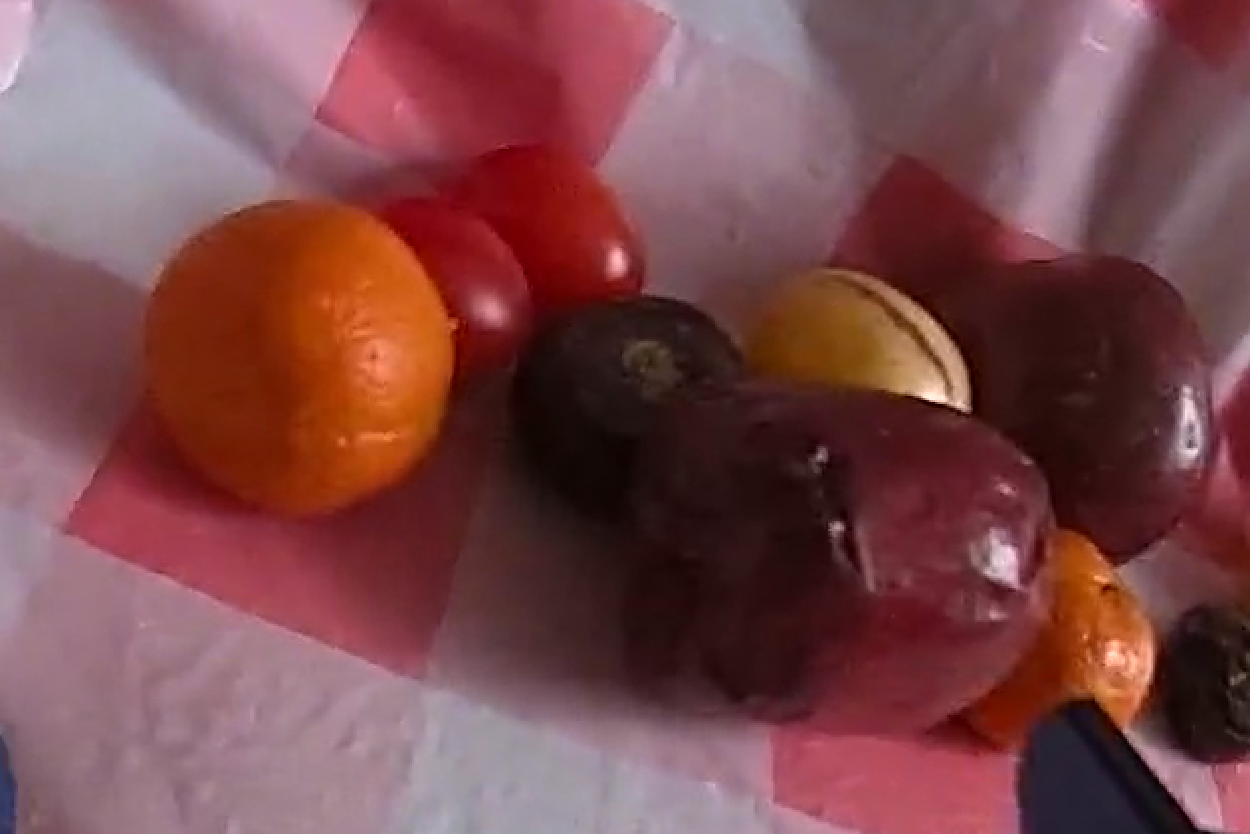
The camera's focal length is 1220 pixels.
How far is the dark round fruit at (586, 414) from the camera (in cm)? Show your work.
Real size: about 4.0 cm
Edges: (537, 478), (674, 301)
Size in pixels = sqrt((674 - 537)^2 + (478 - 301)^2) = 224 px
Distance from the camera = focal length * real size / size in pixels = 1220 * 4.0 / 224 = 21.8 cm
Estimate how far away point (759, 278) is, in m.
0.264
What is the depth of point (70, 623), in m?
0.156
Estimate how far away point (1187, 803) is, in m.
0.215
